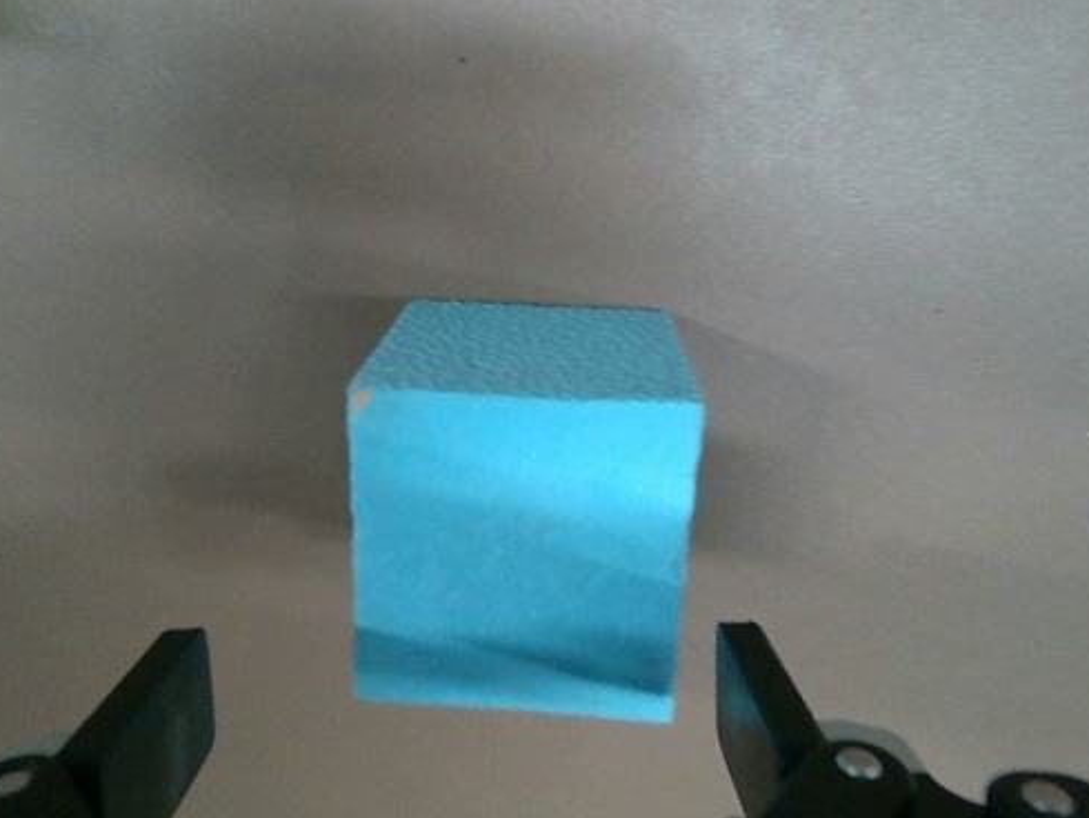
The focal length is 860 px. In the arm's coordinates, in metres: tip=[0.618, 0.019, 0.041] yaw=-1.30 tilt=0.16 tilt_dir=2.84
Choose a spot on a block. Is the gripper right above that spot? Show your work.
Block: pixel (525, 436)
Going straight down, the gripper lands at: (466, 636)
Error right in the image: about 0.012 m
Error up in the image: about 0.047 m
Image right, in the arm's axes = (cos(yaw), sin(yaw)) = (cos(-1.30), sin(-1.30)) = (0.267, -0.964)
Image up, in the arm's axes = (-sin(yaw), cos(yaw)) = (0.964, 0.267)
Move = error right * image right + error up * image up = 0.012 * (0.267, -0.964) + 0.047 * (0.964, 0.267) = (0.049, 0.001) m
Target = tip + move = (0.618, 0.019) + (0.049, 0.001) = (0.667, 0.020) m
Length of the move = sqrt(0.049^2 + 0.001^2) = 0.049 m
Lined up (within 0.02 m)? 0.049 >= 0.02, so no
